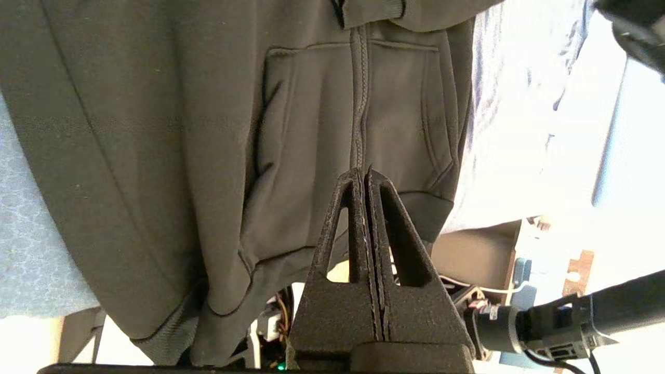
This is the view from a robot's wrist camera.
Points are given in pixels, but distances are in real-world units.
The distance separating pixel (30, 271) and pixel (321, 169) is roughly 18.9 centimeters.
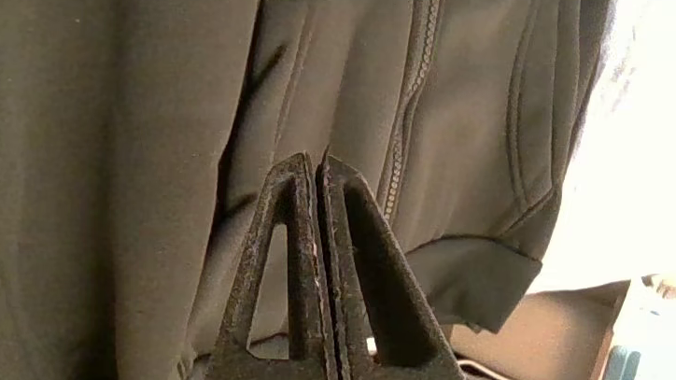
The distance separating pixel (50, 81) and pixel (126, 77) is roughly 2.0 centimeters.
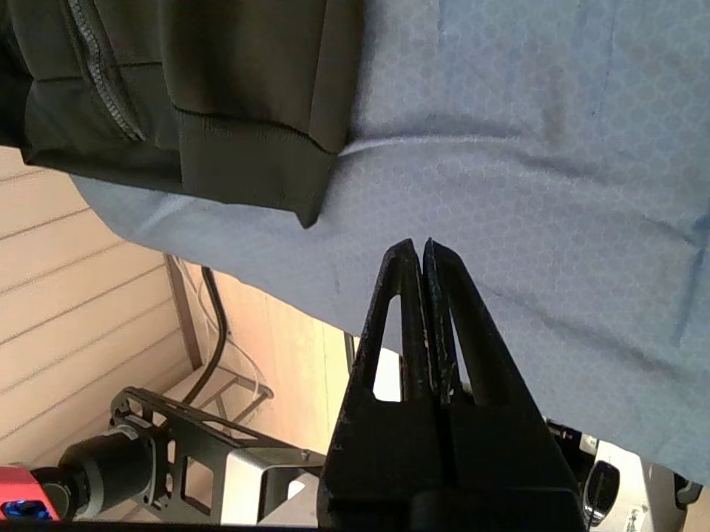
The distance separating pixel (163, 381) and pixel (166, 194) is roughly 153.6 centimeters.
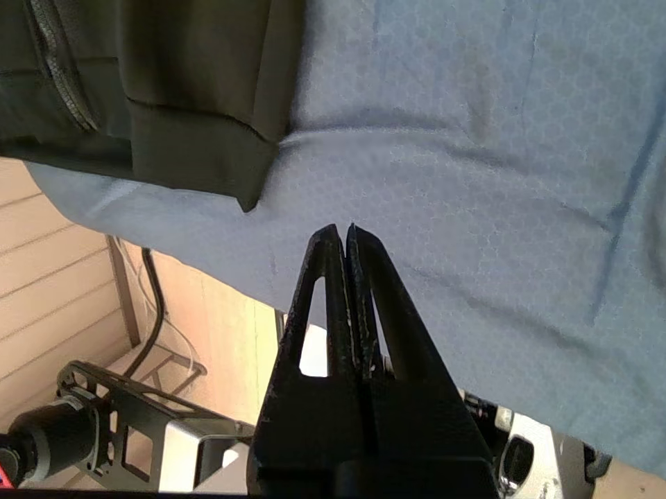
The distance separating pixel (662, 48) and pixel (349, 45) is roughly 13.9 centimeters.
